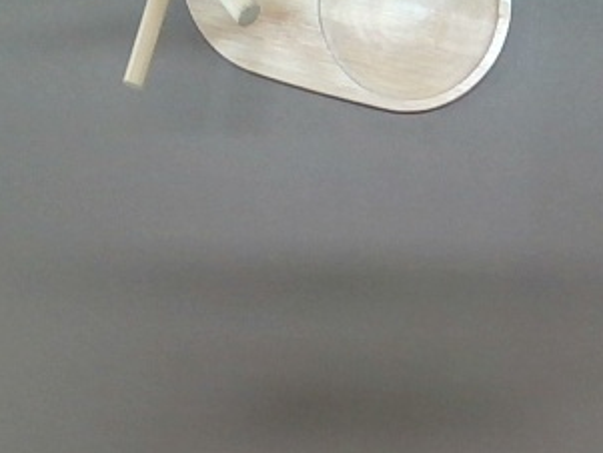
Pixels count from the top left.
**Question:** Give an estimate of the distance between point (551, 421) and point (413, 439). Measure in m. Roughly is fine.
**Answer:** 0.11

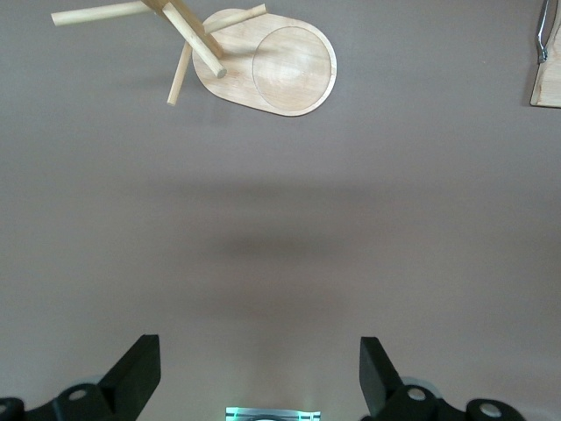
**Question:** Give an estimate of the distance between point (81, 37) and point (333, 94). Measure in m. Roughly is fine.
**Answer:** 0.39

